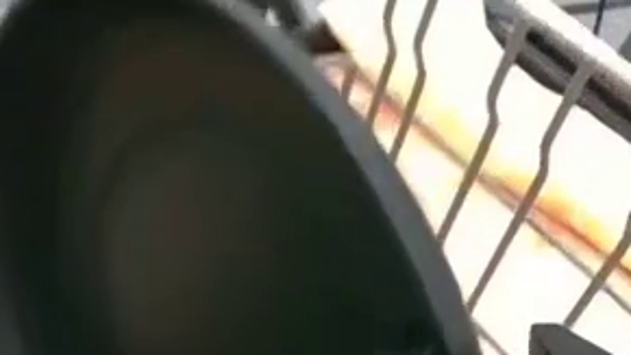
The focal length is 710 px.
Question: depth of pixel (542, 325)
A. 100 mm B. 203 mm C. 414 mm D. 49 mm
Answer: A.

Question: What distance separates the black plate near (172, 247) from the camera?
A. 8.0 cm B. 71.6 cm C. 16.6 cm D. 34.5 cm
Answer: C.

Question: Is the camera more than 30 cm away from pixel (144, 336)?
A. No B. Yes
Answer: A.

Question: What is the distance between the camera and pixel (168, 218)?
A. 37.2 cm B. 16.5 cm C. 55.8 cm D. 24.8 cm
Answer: B.

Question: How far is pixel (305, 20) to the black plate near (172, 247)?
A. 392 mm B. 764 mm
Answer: A.

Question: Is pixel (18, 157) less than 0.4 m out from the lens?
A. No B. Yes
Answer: B.

